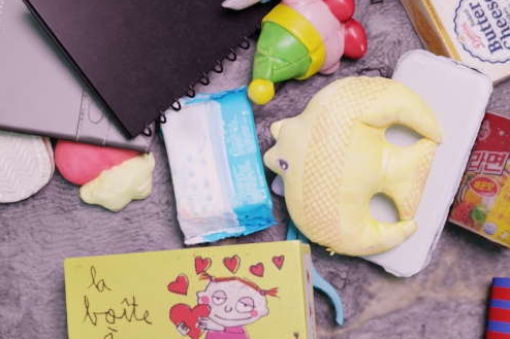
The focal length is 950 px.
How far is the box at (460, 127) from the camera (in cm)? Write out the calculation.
Endpoints: (450, 59), (380, 267)
Physical size: about 20.8 cm
Size in pixels = sqrt((450 - 380)^2 + (267 - 59)^2) = 219 px
Depth = focal length * physical size / size in pixels = 950 * 20.8 / 219 = 90.2 cm
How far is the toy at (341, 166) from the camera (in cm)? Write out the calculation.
Endpoints: (353, 76), (353, 256)
Physical size: about 16.4 cm
Size in pixels = 256 - 76 = 180 px
Depth = focal length * physical size / size in pixels = 950 * 16.4 / 180 = 86.6 cm
